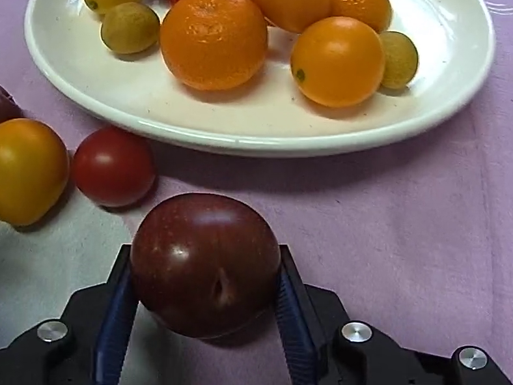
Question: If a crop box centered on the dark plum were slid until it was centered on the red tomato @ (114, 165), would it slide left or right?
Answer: left

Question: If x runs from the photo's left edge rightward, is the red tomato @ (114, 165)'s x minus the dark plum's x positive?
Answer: no

